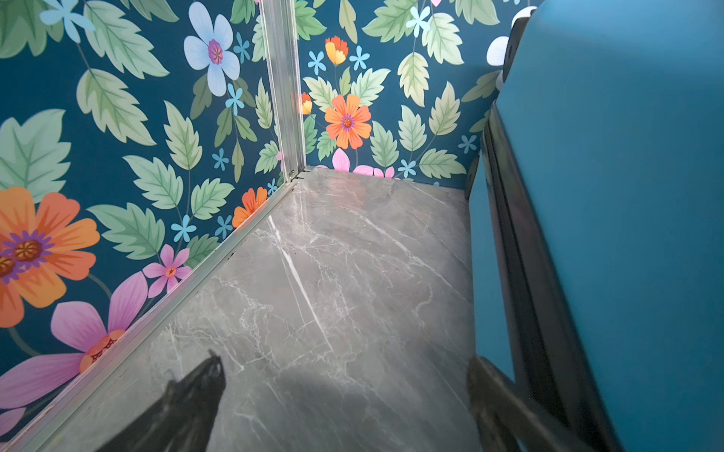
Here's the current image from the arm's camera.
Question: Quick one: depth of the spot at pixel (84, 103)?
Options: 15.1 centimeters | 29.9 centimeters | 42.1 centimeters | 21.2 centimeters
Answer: 21.2 centimeters

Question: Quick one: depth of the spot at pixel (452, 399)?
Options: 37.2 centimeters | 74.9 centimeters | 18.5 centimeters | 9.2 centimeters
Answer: 18.5 centimeters

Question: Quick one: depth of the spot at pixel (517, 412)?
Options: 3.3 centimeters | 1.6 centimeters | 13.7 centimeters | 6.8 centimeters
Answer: 6.8 centimeters

